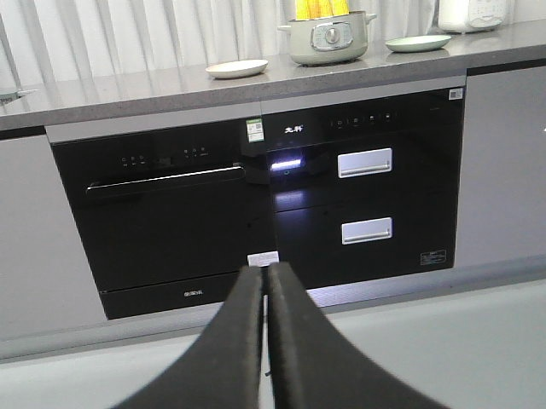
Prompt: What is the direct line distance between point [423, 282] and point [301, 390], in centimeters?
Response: 155.4 cm.

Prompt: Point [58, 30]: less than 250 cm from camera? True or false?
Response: True.

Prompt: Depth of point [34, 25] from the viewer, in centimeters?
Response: 161.9 cm.

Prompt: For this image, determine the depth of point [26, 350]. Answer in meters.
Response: 1.434 m.

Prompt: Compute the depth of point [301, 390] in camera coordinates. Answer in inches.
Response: 2.5 in.

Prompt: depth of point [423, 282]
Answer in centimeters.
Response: 148.7 cm.

